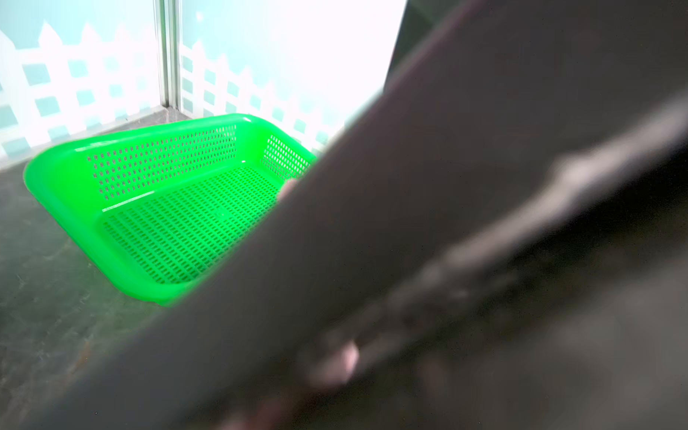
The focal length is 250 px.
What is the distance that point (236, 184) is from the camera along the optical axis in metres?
0.522

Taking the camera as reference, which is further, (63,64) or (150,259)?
(63,64)

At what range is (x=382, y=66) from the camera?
507 mm

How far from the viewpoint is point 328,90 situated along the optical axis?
0.559 meters

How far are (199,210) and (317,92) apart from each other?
346 mm

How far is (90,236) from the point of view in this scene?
0.854 ft

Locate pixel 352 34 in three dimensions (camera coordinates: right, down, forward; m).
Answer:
(0.018, -0.337, 0.488)

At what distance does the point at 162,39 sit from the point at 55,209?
0.479 metres

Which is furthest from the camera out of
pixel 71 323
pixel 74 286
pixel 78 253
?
pixel 78 253

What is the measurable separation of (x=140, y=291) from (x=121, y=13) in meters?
0.534

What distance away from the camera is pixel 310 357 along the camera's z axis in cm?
3.1

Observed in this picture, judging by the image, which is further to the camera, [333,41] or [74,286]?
[333,41]

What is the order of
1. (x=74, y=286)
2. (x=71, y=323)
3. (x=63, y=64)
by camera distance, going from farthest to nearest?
(x=63, y=64) > (x=74, y=286) > (x=71, y=323)

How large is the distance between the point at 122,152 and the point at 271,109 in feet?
1.084

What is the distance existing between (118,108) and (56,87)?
11.7 centimetres

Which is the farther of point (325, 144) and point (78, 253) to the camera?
point (325, 144)

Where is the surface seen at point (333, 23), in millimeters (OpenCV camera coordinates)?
(-21, -355, 486)

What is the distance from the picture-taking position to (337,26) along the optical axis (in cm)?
48.6

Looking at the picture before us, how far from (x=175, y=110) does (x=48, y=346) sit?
1.732 ft

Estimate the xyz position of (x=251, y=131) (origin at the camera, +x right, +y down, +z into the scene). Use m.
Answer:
(-0.203, -0.173, 0.546)

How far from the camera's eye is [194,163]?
1.571ft

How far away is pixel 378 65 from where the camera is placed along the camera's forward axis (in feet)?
1.664

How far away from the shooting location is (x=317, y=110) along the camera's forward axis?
59.0 cm
